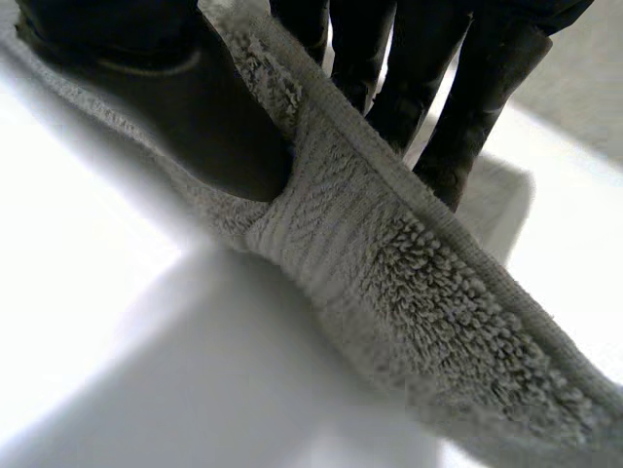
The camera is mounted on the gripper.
The camera depth at the point at (515,206) is 12.2 inches.
Along the camera's viewing axis, the point at (609,184) is 18.7 inches out.
Of the point at (486,229) and the point at (527,129), nearest the camera position is the point at (486,229).
The distance of the point at (609,184) from the point at (560,141) is about 4.7 inches.
The z-distance from the camera to the point at (543,141) is 20.8 inches.
